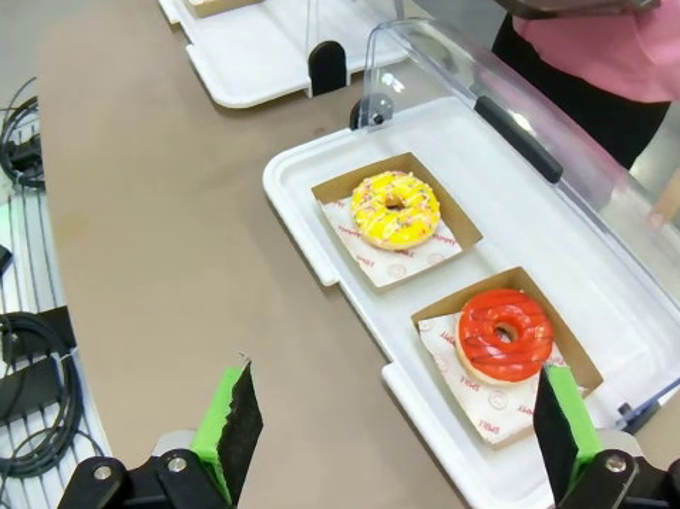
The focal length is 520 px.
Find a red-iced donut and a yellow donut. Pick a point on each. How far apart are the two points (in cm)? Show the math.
Red-iced donut: at (504, 344), depth: about 44.0 cm
Yellow donut: at (393, 206), depth: about 54.9 cm
Gap across the image: about 15.9 cm
Depth gap = 54.9 - 44.0 = 10.9 cm
Total distance = sqrt(gap across the image^2 + depth gap^2) = sqrt(15.9^2 + 10.9^2) = 19.3 cm
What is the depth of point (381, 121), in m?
0.605
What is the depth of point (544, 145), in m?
0.368
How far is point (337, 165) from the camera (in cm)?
58.5
